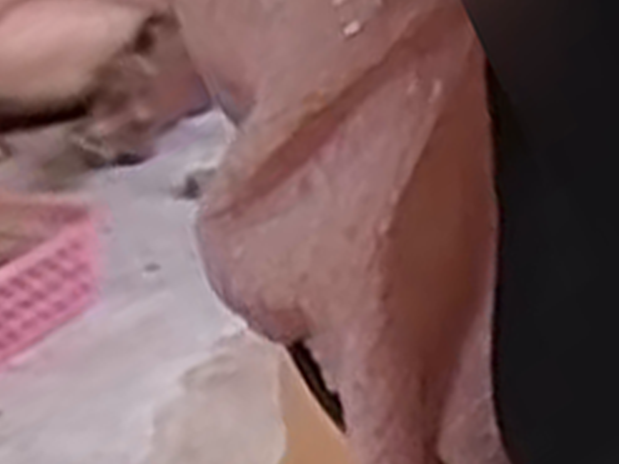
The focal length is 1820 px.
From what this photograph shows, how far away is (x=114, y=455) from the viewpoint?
1.377 meters

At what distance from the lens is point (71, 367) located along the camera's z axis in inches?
60.56

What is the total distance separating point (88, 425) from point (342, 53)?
50.11 inches

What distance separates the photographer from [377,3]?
17.7 centimetres

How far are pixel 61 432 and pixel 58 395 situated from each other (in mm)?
71

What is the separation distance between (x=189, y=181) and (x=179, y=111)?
6.08 inches

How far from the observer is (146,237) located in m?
1.762

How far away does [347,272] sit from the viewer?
197 millimetres

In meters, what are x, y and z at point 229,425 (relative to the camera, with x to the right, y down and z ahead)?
(-0.061, 0.147, 1.386)

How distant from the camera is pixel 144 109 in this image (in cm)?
204.8

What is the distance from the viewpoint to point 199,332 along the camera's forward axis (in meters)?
1.569

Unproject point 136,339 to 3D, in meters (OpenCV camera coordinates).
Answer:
(-0.148, 0.093, 1.565)

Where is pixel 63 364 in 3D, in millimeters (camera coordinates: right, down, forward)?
(-208, 113, 1544)

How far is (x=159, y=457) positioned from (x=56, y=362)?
0.225m

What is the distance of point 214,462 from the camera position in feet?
4.351

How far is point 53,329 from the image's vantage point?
5.263 ft
